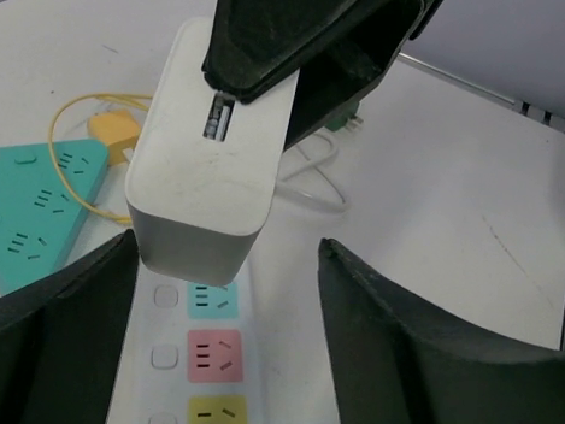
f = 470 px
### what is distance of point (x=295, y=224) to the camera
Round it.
0.42 meters

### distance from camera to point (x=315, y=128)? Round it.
0.18 meters

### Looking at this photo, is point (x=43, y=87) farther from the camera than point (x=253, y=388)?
yes

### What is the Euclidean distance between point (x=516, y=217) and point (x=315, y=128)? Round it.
0.38 meters

